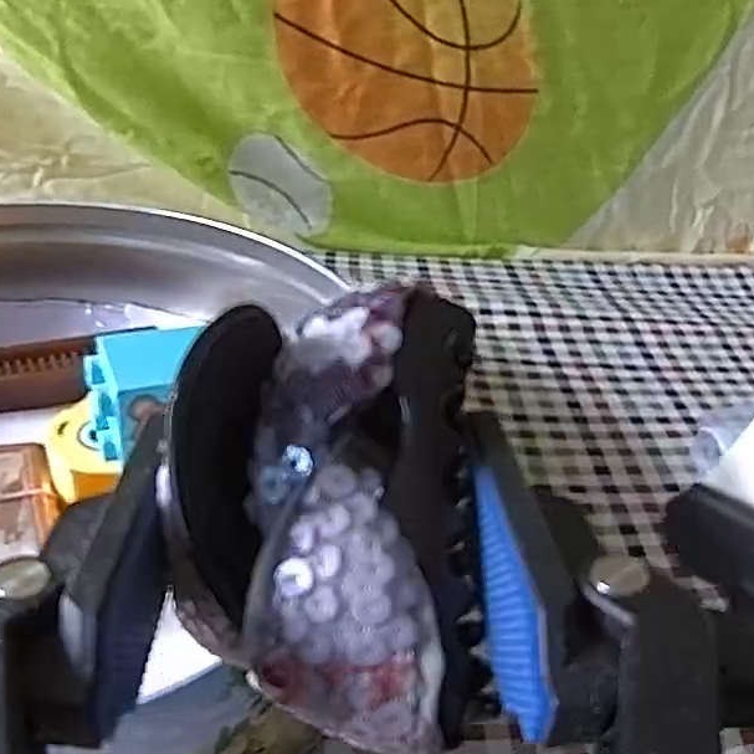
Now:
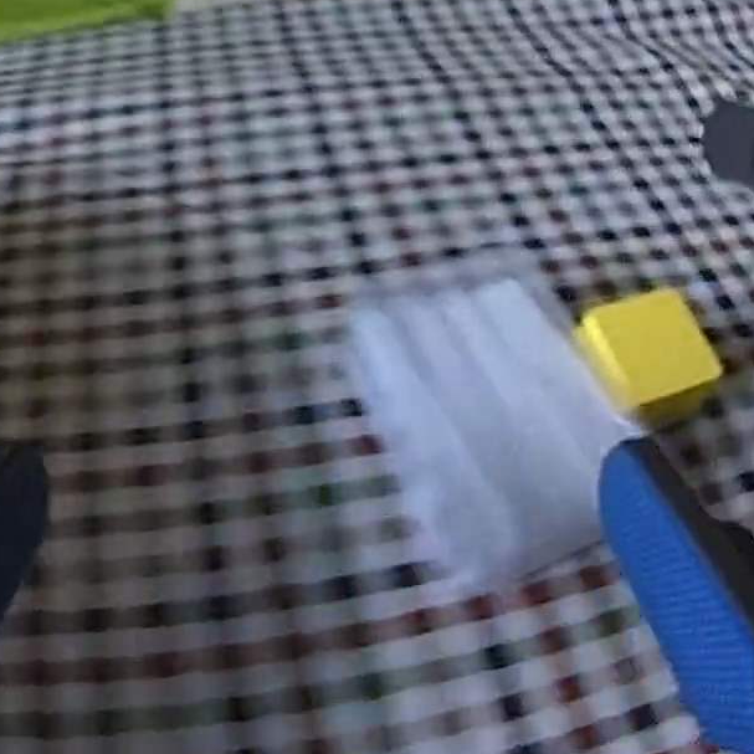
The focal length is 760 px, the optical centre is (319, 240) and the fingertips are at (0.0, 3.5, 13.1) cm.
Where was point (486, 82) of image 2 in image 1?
[737, 328]
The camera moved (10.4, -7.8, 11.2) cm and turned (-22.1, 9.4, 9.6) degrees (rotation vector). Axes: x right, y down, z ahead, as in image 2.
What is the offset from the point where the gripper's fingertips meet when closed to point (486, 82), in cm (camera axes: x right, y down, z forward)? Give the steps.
In image 1: (737, 328)
Lens distortion: too large to triangulate
Depth by eye ≈ 30.4 cm
Right of the camera ≈ 6.9 cm
Down from the camera ≈ -6.5 cm
From the fingertips = (right, down, depth) − fingertips = (6.9, -6.5, 30.4) − (0.0, 3.5, 13.1) = (6.9, -10.0, 17.3) cm
Between the fingers? no
